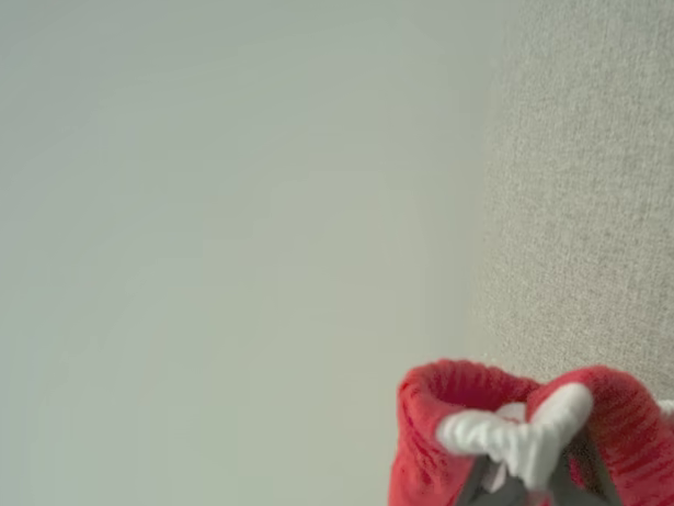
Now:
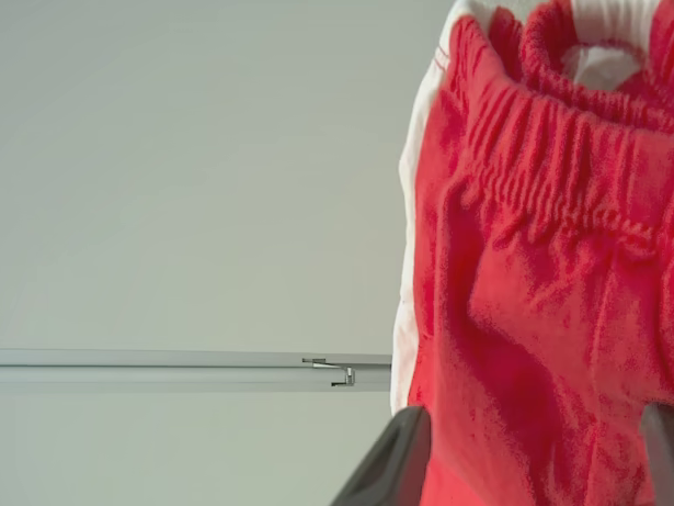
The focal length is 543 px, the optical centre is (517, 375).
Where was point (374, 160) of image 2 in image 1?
[380, 358]
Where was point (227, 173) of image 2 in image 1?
[245, 388]
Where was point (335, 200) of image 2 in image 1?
[346, 397]
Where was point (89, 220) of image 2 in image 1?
[113, 445]
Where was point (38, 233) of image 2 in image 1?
[63, 463]
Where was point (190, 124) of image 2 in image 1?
[211, 350]
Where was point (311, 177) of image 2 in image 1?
[323, 380]
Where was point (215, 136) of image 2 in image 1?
[234, 357]
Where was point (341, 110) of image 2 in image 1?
[349, 320]
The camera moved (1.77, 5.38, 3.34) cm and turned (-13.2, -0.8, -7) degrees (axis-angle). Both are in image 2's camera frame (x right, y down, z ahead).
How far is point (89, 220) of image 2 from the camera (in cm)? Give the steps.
In image 1: (113, 445)
Lens distortion: too large to triangulate
Estimated depth: about 58.9 cm
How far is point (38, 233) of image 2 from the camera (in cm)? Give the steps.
In image 1: (63, 463)
Lens distortion: too large to triangulate
Estimated depth: about 58.0 cm
